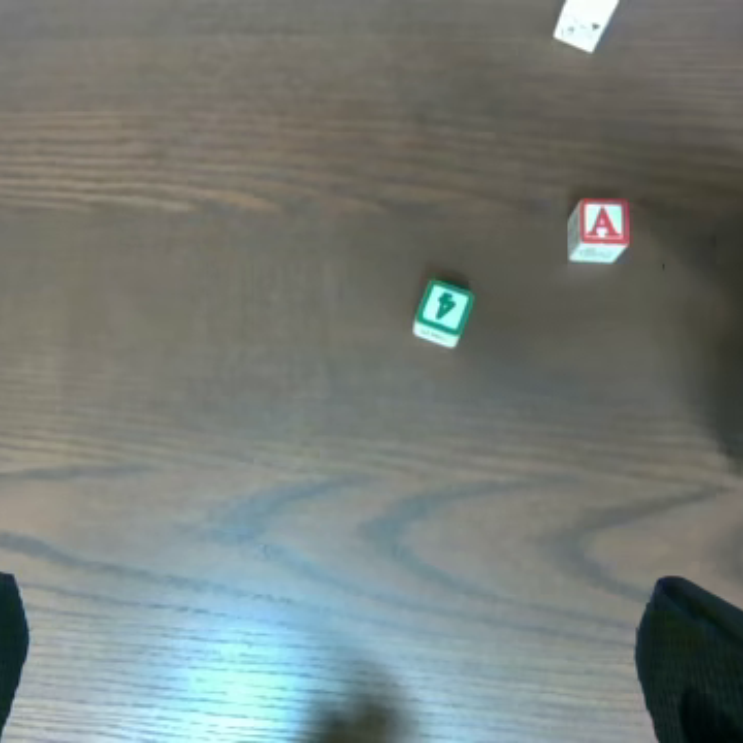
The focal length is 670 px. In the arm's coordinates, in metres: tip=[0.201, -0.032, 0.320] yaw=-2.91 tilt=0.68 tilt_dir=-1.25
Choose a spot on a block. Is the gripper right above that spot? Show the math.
Block: pixel (601, 215)
Where the gripper would land: (358, 541)
Error right in the image ≈ 0.151 m
Error up in the image ≈ 0.200 m
Image right, in the arm's axes = (cos(yaw), sin(yaw)) = (cos(-2.91), sin(-2.91)) = (-0.973, -0.230)
Image up, in the arm's axes = (-sin(yaw), cos(yaw)) = (0.230, -0.973)
Move = error right × image right + error up × image up = 0.151 × (-0.973, -0.230) + 0.200 × (0.230, -0.973) = (-0.101, -0.229) m
New position = tip + move = (0.201, -0.032) + (-0.101, -0.229) = (0.100, -0.261) m
Length of the move = √((-0.101)² + (-0.229)²) = 0.250 m
Lined up (within 0.02 m)? 0.250 ≥ 0.02, so no
